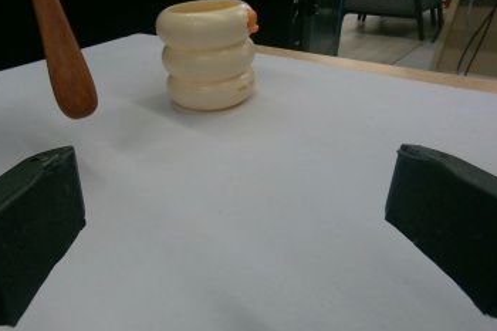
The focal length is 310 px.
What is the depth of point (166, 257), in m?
0.184
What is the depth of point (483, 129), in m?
0.263
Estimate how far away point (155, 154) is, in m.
0.278
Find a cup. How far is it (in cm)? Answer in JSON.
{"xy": [205, 27], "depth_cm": 28.7}
